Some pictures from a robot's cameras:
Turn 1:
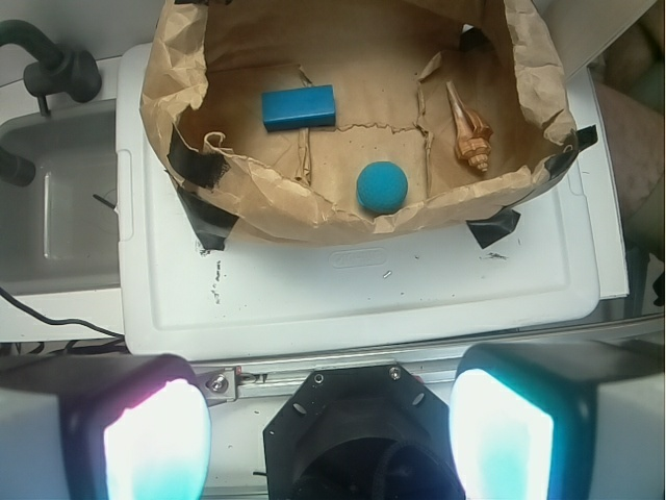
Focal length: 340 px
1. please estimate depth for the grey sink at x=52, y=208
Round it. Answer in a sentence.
The distance from the camera to the grey sink at x=52, y=208 is 31 centimeters.
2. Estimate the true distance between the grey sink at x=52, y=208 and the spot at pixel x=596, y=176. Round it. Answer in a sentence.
A string stretched from the grey sink at x=52, y=208 to the spot at pixel x=596, y=176 would measure 50 centimeters.
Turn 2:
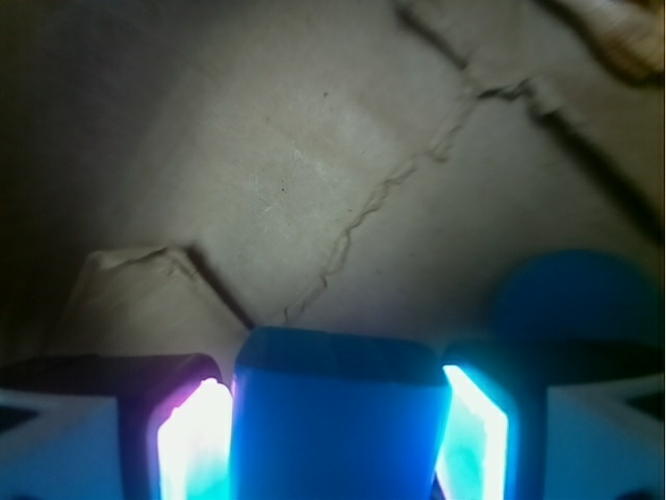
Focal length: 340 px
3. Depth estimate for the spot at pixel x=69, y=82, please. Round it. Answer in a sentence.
Measured from the camera, the spot at pixel x=69, y=82 is 9 centimeters away.
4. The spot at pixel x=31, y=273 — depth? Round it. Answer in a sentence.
By my estimate, the spot at pixel x=31, y=273 is 11 centimeters from the camera.
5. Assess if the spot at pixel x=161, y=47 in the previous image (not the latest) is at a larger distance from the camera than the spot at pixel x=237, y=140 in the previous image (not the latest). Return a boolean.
false
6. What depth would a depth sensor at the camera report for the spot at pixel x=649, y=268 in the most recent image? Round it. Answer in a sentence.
The distance from the camera to the spot at pixel x=649, y=268 in the most recent image is 9 centimeters.
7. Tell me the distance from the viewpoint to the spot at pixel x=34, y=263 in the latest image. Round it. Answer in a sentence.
The range from the camera to the spot at pixel x=34, y=263 in the latest image is 11 centimeters.
